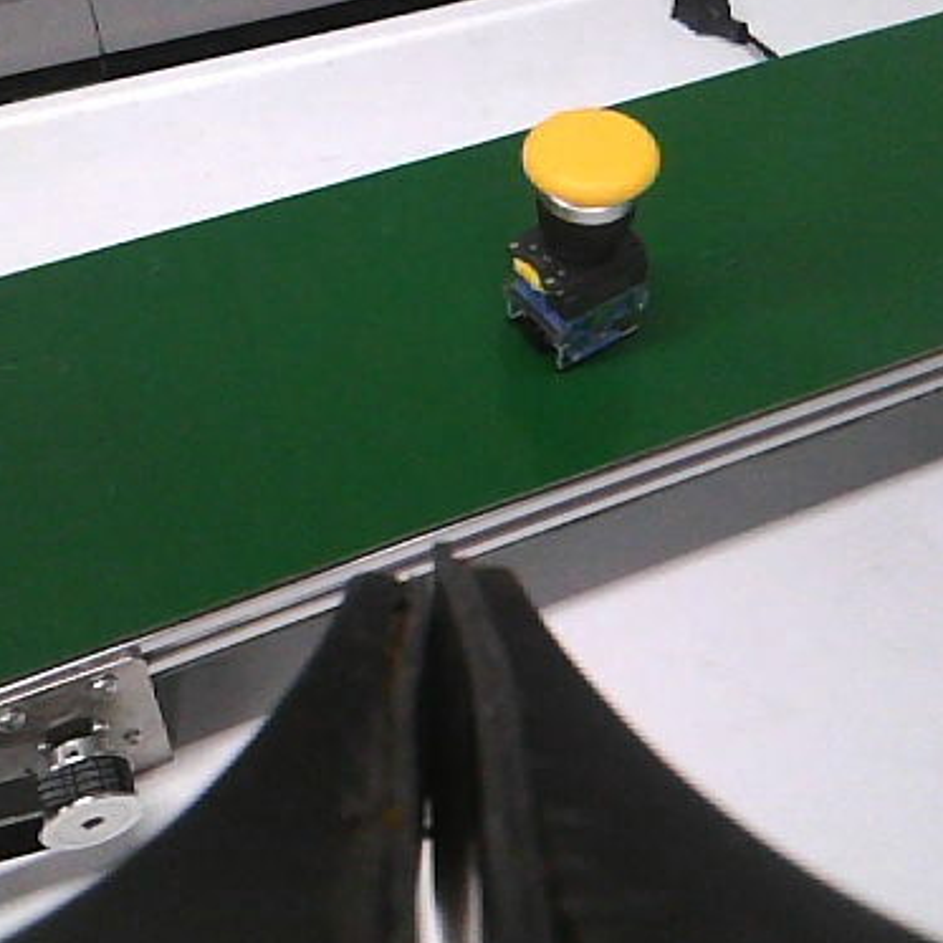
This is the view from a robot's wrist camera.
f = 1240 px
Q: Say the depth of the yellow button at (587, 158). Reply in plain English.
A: Looks like 0.337 m.
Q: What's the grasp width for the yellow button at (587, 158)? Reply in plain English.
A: Just about 0.036 m.
